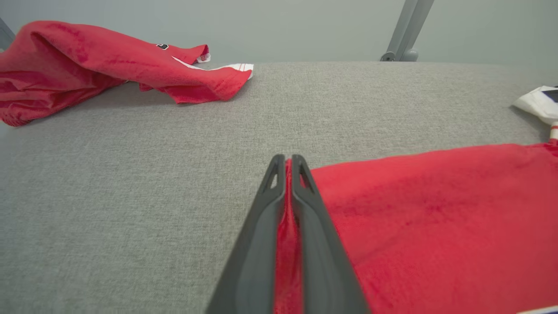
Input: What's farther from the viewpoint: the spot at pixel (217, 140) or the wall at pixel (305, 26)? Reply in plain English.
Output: Looking at the spot at pixel (217, 140) and the wall at pixel (305, 26), the one further back is the wall at pixel (305, 26).
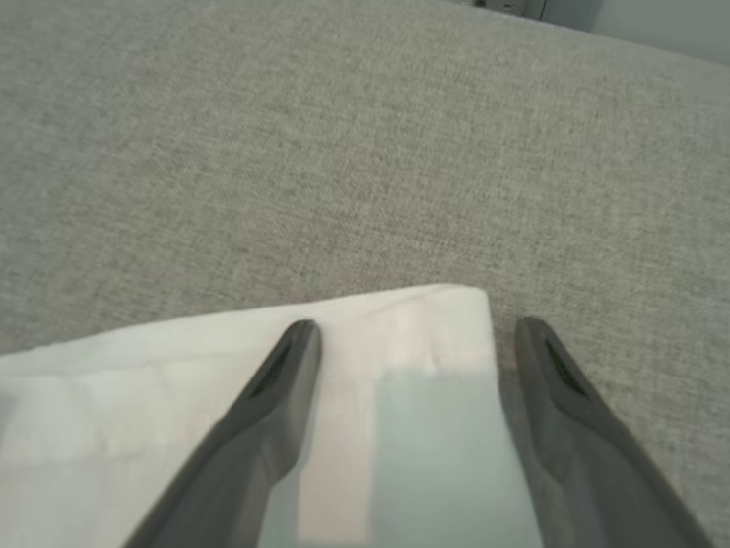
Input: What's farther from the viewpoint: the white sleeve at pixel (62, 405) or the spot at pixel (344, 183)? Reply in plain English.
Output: Looking at the white sleeve at pixel (62, 405) and the spot at pixel (344, 183), the one further back is the spot at pixel (344, 183).
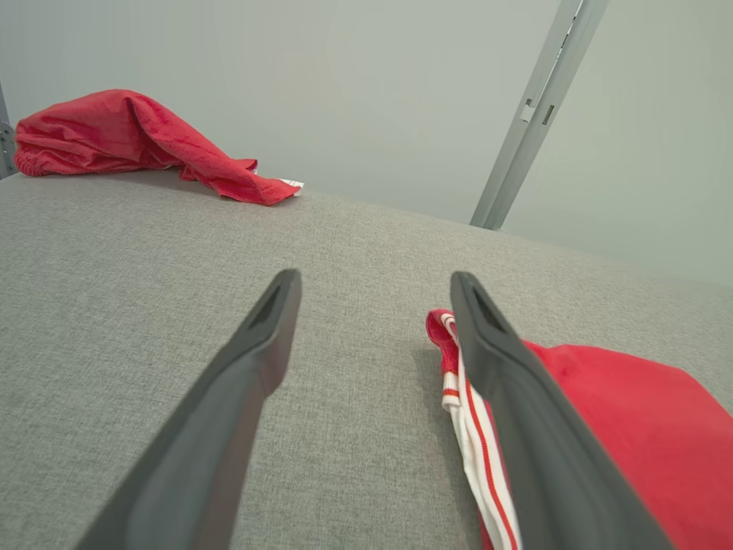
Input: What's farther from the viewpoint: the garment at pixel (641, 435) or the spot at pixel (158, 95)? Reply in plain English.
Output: Looking at the garment at pixel (641, 435) and the spot at pixel (158, 95), the one further back is the spot at pixel (158, 95).
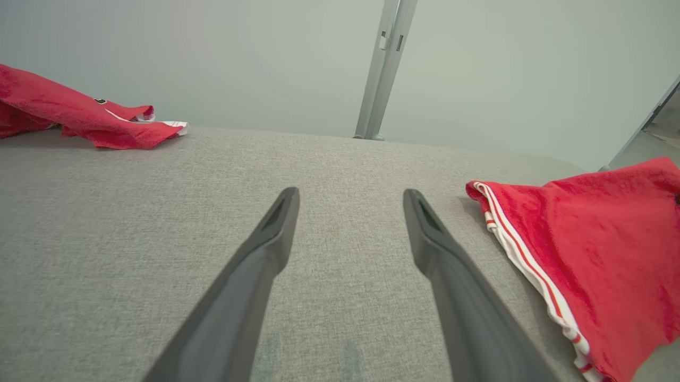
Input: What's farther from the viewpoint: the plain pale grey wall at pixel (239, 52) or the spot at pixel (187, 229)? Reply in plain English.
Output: Looking at the plain pale grey wall at pixel (239, 52) and the spot at pixel (187, 229), the one further back is the plain pale grey wall at pixel (239, 52).
